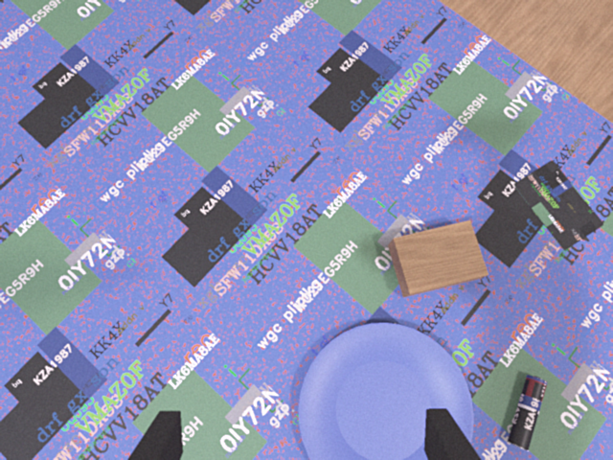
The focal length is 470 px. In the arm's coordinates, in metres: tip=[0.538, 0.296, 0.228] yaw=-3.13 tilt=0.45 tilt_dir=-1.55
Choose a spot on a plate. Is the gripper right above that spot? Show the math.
Plate: at (379, 395)
Spot straight below the gripper: (304, 380)
Gap right in the image: about 0.072 m
Gap up in the image: about -0.015 m
Image right, in the arm's axes = (cos(yaw), sin(yaw)) = (cos(-3.13), sin(-3.13)) = (-1.000, -0.012)
Image up, in the arm's axes = (-sin(yaw), cos(yaw)) = (0.012, -1.000)
Move = gap right * image right + gap up * image up = 0.072 * (-1.000, -0.012) + (-0.015) * (0.012, -1.000) = (-0.072, 0.014) m
Target = tip + move = (0.538, 0.296) + (-0.072, 0.014) = (0.466, 0.310) m
Length of the move = sqrt((-0.072)^2 + 0.014^2) = 0.073 m
Lined up (within 0.02 m)? 0.073 >= 0.02, so no
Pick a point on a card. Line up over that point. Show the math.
Card: at (558, 205)
Spot straight below the gripper: (304, 380)
Gap right in the image: about 0.270 m
Gap up in the image: about 0.174 m
Image right, in the arm's axes = (cos(yaw), sin(yaw)) = (cos(-3.13), sin(-3.13)) = (-1.000, -0.012)
Image up, in the arm's axes = (-sin(yaw), cos(yaw)) = (0.012, -1.000)
Move = gap right * image right + gap up * image up = 0.270 * (-1.000, -0.012) + 0.174 * (0.012, -1.000) = (-0.268, -0.177) m
Target = tip + move = (0.538, 0.296) + (-0.268, -0.177) = (0.270, 0.119) m
Length of the move = sqrt((-0.268)^2 + (-0.177)^2) = 0.321 m
Already lined up (within 0.02 m)? 0.321 >= 0.02, so no
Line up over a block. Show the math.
Block: at (437, 259)
Spot straight below the gripper: (304, 380)
Gap right in the image: about 0.128 m
Gap up in the image: about 0.111 m
Image right, in the arm's axes = (cos(yaw), sin(yaw)) = (cos(-3.13), sin(-3.13)) = (-1.000, -0.012)
Image up, in the arm's axes = (-sin(yaw), cos(yaw)) = (0.012, -1.000)
Move = gap right * image right + gap up * image up = 0.128 * (-1.000, -0.012) + 0.111 * (0.012, -1.000) = (-0.127, -0.113) m
Target = tip + move = (0.538, 0.296) + (-0.127, -0.113) = (0.411, 0.183) m
Length of the move = sqrt((-0.127)^2 + (-0.113)^2) = 0.170 m
Already lined up (within 0.02 m)? 0.170 >= 0.02, so no
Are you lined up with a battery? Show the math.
Battery: at (527, 412)
Spot straight below the gripper: (304, 380)
Gap right in the image: about 0.205 m
Gap up in the image: about -0.029 m
Image right, in the arm's axes = (cos(yaw), sin(yaw)) = (cos(-3.13), sin(-3.13)) = (-1.000, -0.012)
Image up, in the arm's axes = (-sin(yaw), cos(yaw)) = (0.012, -1.000)
Move = gap right * image right + gap up * image up = 0.205 * (-1.000, -0.012) + (-0.029) * (0.012, -1.000) = (-0.205, 0.027) m
Target = tip + move = (0.538, 0.296) + (-0.205, 0.027) = (0.333, 0.323) m
Length of the move = sqrt((-0.205)^2 + 0.027^2) = 0.207 m
Lined up (within 0.02 m)? 0.207 >= 0.02, so no
